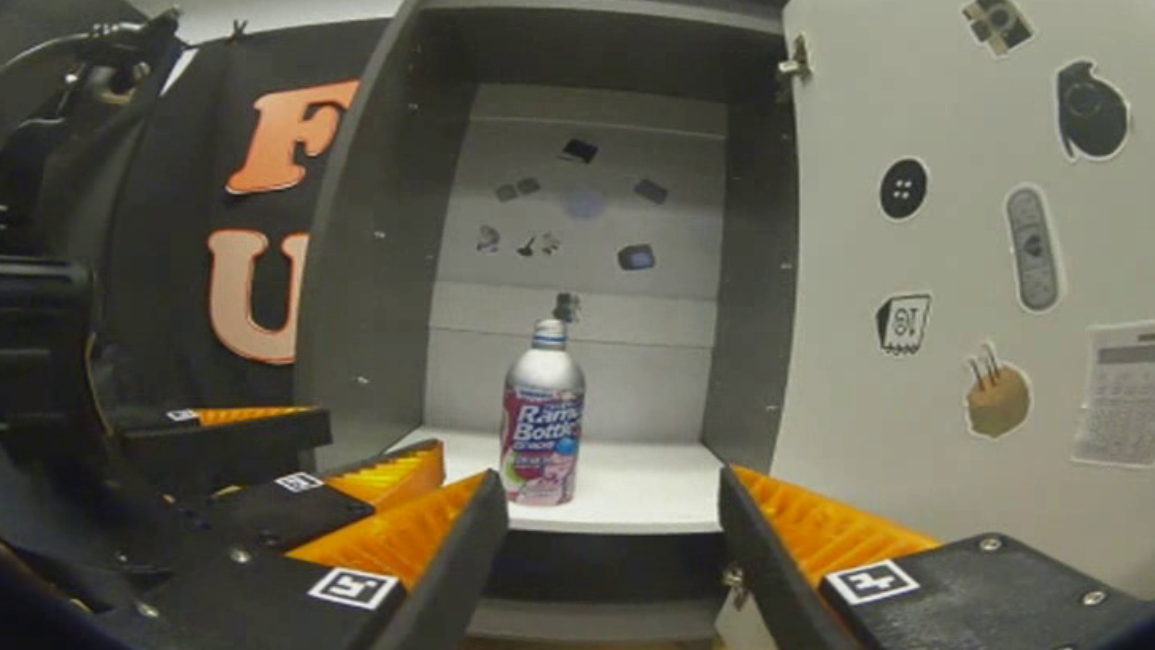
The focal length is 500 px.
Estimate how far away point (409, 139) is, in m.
0.467
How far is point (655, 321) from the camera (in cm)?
67.3
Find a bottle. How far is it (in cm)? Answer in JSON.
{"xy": [542, 385], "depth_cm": 39.7}
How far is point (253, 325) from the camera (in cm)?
79.6
